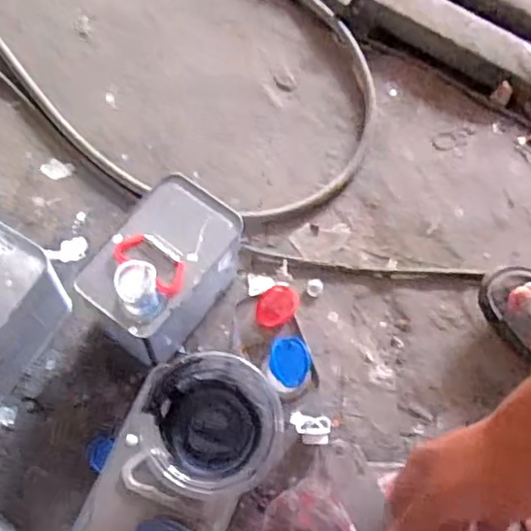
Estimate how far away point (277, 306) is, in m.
0.58
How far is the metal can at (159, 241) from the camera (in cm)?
70.5
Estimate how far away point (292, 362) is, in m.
0.53
